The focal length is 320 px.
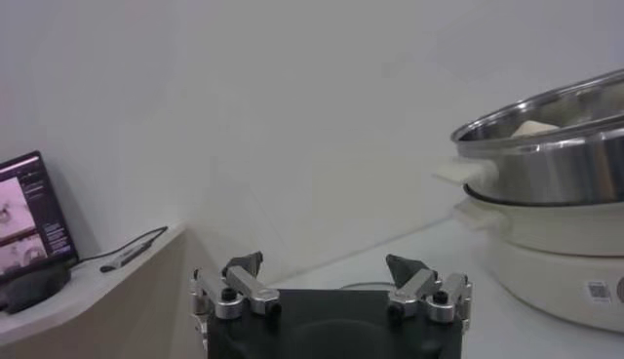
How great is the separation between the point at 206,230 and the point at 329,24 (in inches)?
20.31

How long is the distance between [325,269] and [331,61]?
0.445 meters

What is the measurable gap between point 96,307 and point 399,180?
2.494 ft

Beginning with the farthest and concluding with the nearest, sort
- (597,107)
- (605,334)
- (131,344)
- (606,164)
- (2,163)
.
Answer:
(131,344) → (2,163) → (597,107) → (605,334) → (606,164)

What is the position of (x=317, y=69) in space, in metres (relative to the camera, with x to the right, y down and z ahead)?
(0.008, -0.232, 0.672)

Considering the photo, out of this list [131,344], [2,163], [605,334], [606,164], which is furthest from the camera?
[131,344]

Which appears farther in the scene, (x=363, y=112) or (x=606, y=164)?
(x=363, y=112)

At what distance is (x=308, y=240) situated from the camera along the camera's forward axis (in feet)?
2.400

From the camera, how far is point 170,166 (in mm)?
695

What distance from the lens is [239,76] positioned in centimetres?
66.9

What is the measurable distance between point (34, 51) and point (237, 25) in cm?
41.6

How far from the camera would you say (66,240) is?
682mm

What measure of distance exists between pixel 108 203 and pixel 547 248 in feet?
2.595

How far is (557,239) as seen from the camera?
0.320 meters

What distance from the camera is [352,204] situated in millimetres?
722

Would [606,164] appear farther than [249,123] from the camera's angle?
No

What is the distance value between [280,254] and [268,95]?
1.159ft

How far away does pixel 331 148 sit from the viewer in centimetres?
70.0

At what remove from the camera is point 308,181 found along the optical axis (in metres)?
0.710

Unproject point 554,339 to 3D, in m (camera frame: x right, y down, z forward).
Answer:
(0.261, 0.172, 0.344)

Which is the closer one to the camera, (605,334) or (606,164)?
(606,164)

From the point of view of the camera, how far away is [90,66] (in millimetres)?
656

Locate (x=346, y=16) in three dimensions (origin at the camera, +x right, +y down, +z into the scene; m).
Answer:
(0.068, -0.338, 0.657)
